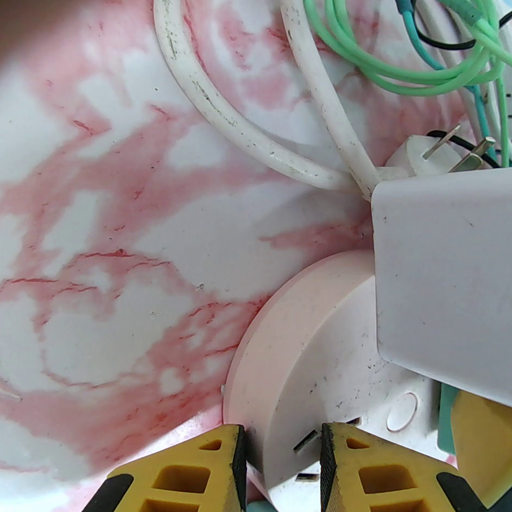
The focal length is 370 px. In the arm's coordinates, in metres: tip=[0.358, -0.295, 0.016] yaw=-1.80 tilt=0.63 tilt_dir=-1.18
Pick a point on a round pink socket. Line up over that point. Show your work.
Round pink socket: pixel (312, 326)
Going straight down, the gripper lands at: (260, 426)
Gap right in the picture ≈ 0.013 m
Gap up in the picture ≈ 0.030 m
Picture right, in the arm's axes = (cos(yaw), sin(yaw)) = (cos(-1.80), sin(-1.80)) = (-0.227, -0.974)
Picture up, in the arm's axes = (-sin(yaw), cos(yaw)) = (0.974, -0.227)
Move = gap right × picture right + gap up × picture up = 0.013 × (-0.227, -0.974) + 0.030 × (0.974, -0.227) = (0.026, -0.019) m
Goal = tip + move = (0.358, -0.295) + (0.026, -0.019) = (0.384, -0.314) m
Length of the move = √(0.026² + (-0.019)²) = 0.032 m
Lined up before the move (within 0.02 m)? 0.032 ≥ 0.02, so no
